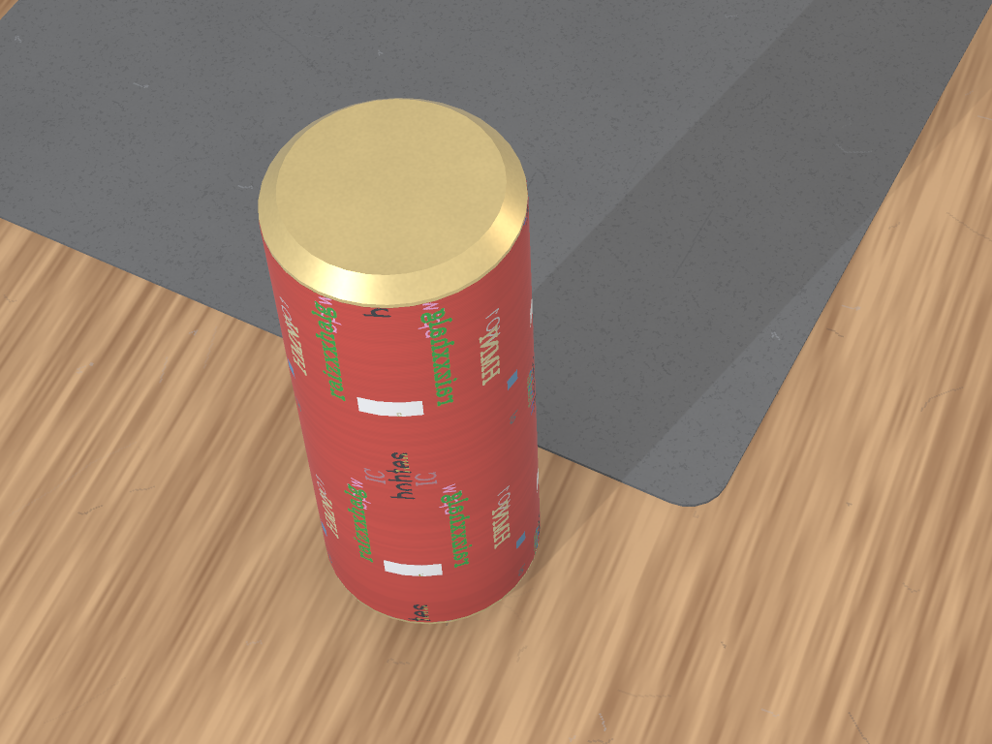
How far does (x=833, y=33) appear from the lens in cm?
59.8

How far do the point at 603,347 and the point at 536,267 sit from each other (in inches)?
1.27

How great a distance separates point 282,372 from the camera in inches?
21.07

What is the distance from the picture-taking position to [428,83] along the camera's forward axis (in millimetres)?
592

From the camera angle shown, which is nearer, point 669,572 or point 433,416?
point 433,416

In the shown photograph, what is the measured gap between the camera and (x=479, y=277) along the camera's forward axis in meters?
0.386

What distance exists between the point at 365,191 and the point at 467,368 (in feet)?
0.136

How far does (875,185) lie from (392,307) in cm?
22.2

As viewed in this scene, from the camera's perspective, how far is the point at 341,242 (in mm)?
387

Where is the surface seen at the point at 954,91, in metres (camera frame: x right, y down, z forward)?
(0.132, -0.081, 0.584)

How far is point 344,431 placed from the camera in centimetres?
42.4

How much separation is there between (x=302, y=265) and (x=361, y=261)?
0.038 feet

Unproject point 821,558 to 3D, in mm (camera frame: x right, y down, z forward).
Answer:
(79, 46, 497)

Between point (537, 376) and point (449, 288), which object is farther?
point (537, 376)

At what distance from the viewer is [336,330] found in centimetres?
39.4

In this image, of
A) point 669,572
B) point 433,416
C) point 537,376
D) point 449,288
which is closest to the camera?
point 449,288

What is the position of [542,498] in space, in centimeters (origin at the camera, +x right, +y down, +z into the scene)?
(1.2, 3.2, 51.0)

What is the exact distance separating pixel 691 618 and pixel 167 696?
0.126m

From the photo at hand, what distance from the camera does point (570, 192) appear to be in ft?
1.858

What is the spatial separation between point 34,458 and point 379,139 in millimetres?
168

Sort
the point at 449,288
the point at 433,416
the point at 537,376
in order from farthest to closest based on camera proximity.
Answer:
the point at 537,376
the point at 433,416
the point at 449,288

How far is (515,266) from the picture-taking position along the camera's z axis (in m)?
0.398
